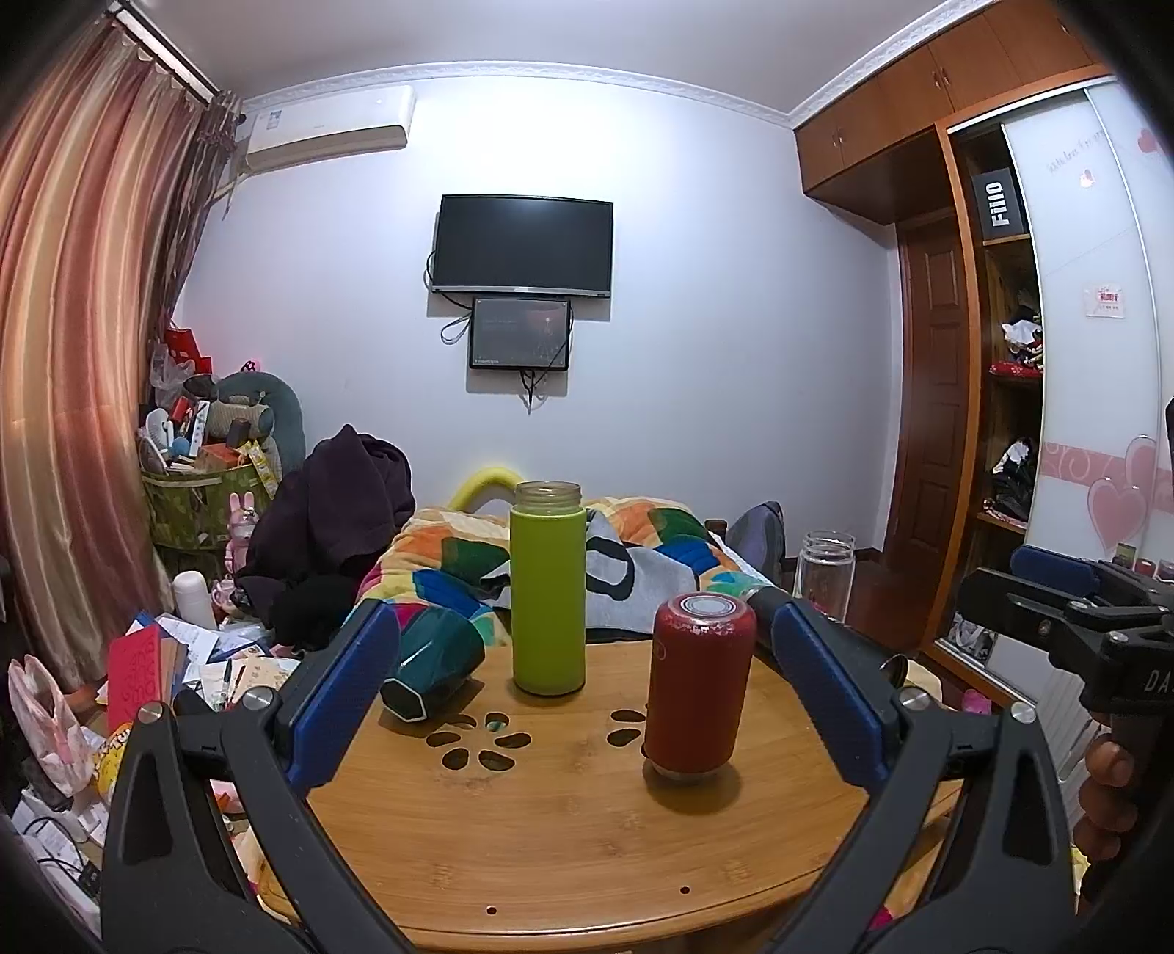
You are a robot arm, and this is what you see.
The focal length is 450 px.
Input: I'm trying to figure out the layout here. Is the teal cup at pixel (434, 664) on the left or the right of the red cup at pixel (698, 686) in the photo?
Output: left
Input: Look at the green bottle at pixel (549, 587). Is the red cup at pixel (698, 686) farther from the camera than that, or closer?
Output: closer
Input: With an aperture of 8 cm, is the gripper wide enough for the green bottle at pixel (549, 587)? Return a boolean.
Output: true
